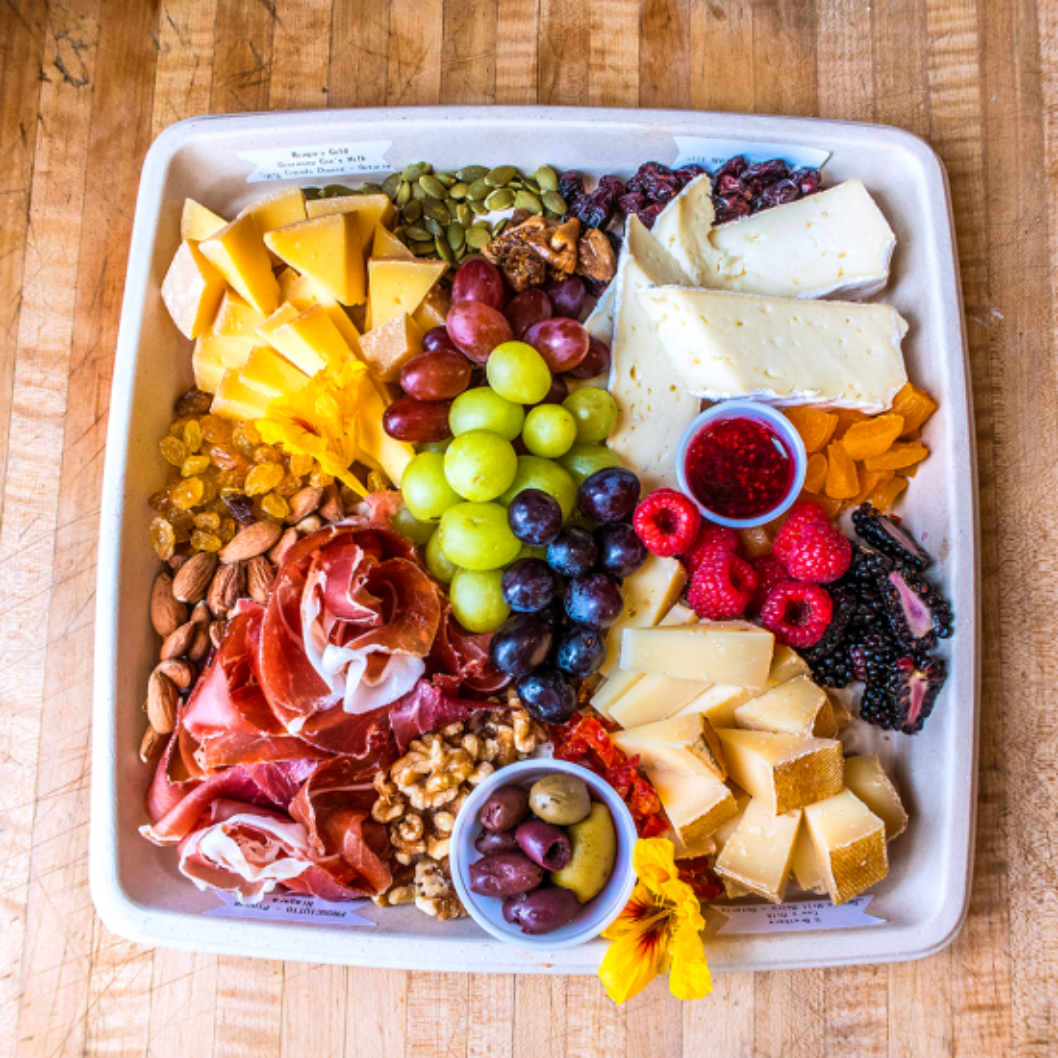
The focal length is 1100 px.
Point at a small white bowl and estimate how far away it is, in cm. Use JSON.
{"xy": [587, 910], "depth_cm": 36.2}
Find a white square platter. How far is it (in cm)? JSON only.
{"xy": [568, 147], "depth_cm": 40.0}
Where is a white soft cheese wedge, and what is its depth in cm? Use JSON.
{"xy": [645, 366], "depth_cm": 38.9}
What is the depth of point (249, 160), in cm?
40.3
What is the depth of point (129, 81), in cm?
42.1
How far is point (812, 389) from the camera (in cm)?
37.8
